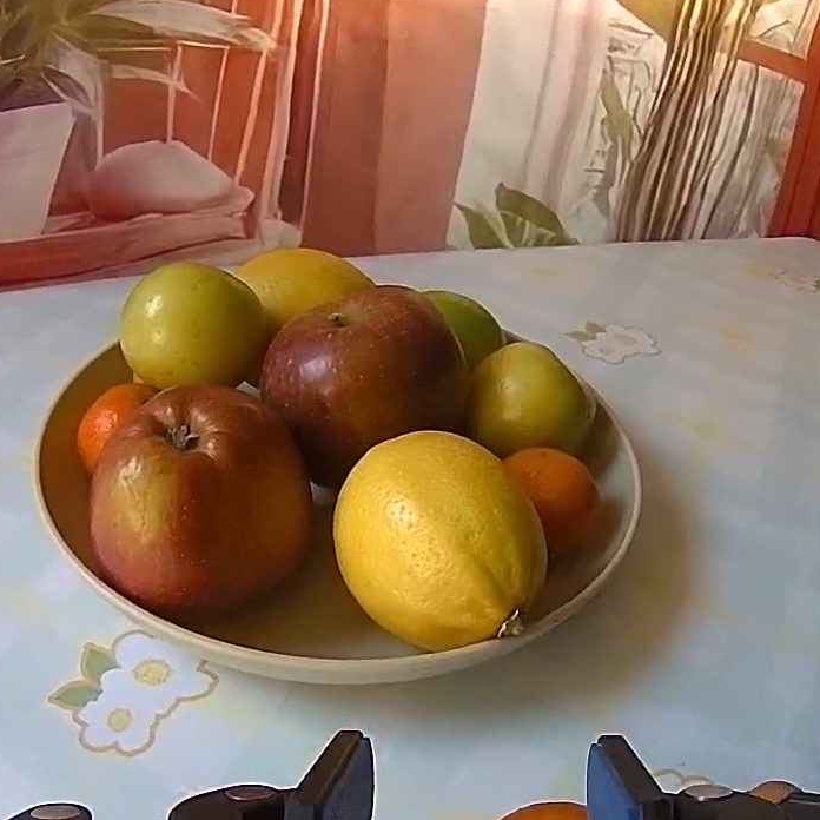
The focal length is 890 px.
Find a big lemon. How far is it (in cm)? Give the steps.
Pixel: (436, 537)
Opposite edges: (411, 434), (465, 643)
Span in pixels = sqrt((465 - 411)^2 + (643 - 434)^2) = 216 px
Physical span ≈ 5.6 cm
Depth = focal length * physical span / span in pixels = 890 * 5.6 / 216 = 23.1 cm
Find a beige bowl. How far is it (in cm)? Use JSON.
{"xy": [305, 633], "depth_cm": 24.3}
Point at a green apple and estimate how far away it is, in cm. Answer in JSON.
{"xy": [194, 324], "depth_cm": 25.6}
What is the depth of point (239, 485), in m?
0.213
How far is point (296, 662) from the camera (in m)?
0.207
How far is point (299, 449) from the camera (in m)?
0.257
